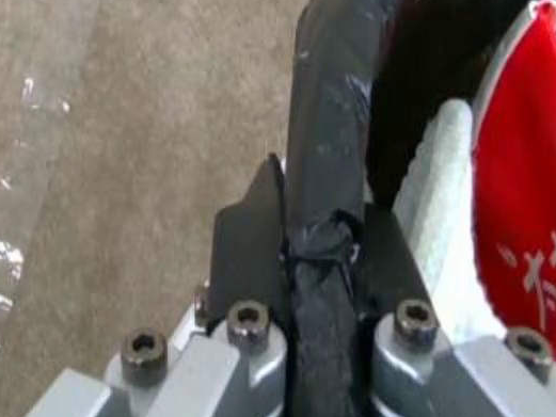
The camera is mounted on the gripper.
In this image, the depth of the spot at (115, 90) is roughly twenty-two inches.
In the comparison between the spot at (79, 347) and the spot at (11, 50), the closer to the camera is the spot at (79, 347).
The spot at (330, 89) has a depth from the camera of five inches.
